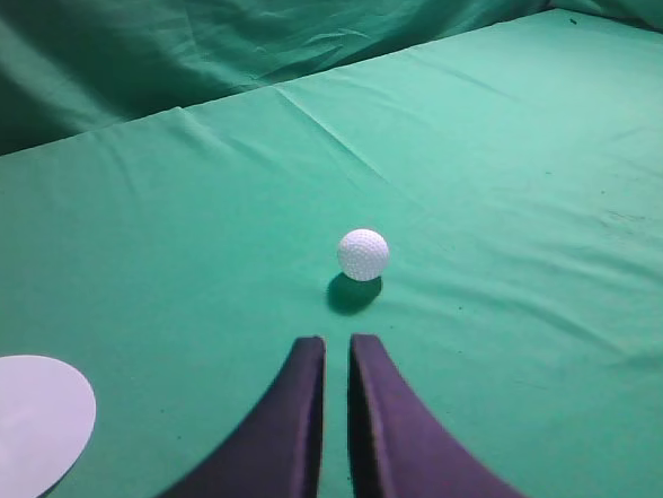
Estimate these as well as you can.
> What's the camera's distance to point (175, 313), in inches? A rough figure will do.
The z-distance from the camera to point (175, 313) is 16 in.
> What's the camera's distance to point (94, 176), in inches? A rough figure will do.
The z-distance from the camera to point (94, 176) is 23 in.
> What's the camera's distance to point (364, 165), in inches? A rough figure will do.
The z-distance from the camera to point (364, 165) is 22 in.
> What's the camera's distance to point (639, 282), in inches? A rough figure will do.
The z-distance from the camera to point (639, 282) is 16 in.
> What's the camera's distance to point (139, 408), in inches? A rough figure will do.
The z-distance from the camera to point (139, 408) is 14 in.
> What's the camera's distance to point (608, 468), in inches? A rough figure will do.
The z-distance from the camera to point (608, 468) is 12 in.
